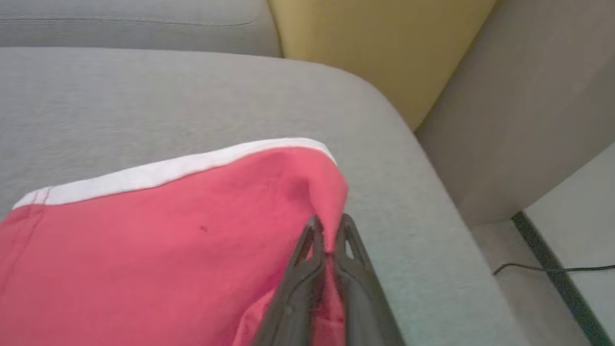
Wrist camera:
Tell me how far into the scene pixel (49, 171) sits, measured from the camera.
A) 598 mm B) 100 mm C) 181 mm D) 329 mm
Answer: C)
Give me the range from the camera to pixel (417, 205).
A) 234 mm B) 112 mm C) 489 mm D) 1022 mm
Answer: A)
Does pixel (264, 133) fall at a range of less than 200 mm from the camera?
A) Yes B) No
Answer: B)
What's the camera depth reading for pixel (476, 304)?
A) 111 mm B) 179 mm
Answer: B)
